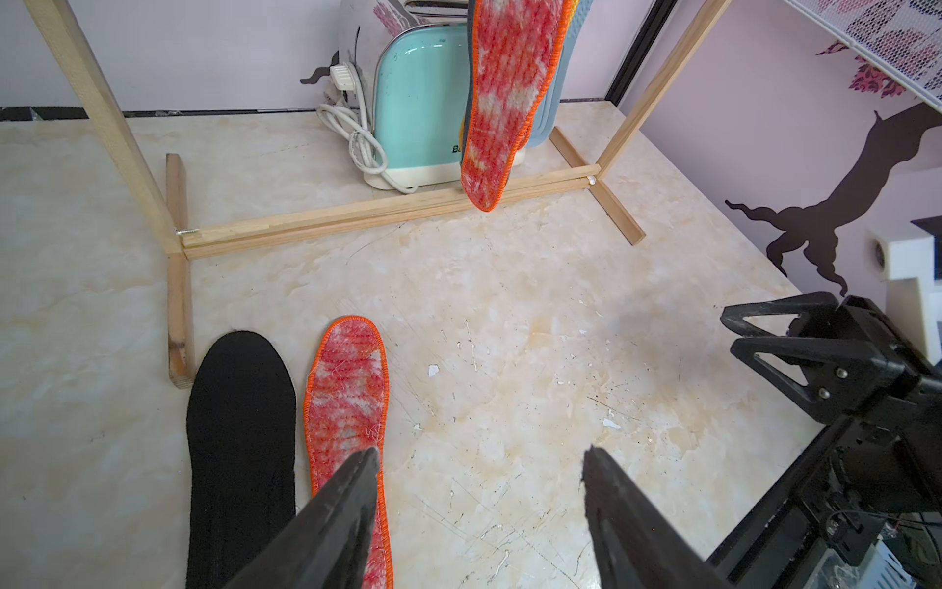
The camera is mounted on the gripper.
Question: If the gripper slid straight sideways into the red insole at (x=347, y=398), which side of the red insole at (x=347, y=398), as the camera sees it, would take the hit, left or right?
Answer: right

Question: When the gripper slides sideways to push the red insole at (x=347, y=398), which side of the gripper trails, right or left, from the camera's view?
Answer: right

